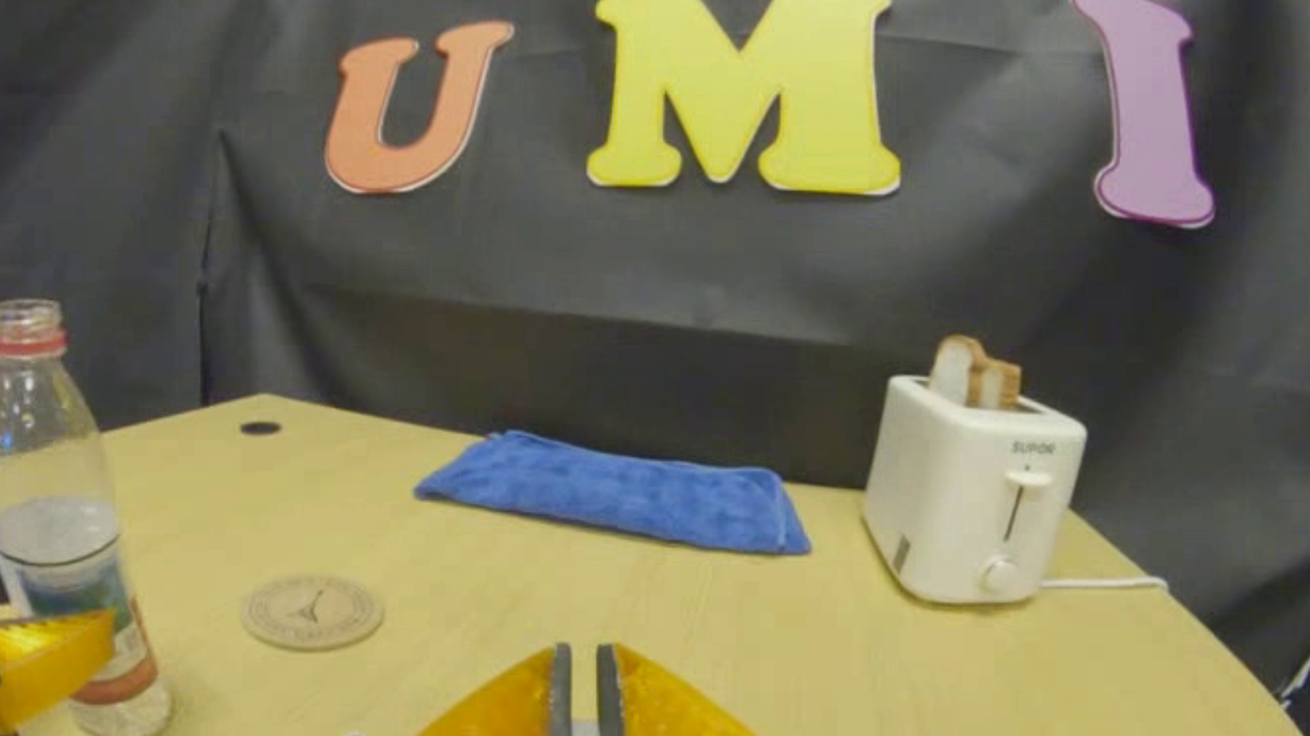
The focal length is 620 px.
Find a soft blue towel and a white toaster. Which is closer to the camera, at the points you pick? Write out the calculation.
Soft blue towel: at (705, 505), depth ≈ 56.4 cm
White toaster: at (973, 466), depth ≈ 36.9 cm
Depths: 36.9 < 56.4
Answer: white toaster
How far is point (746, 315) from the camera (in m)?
0.654
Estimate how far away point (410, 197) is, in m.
0.826
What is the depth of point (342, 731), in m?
0.245
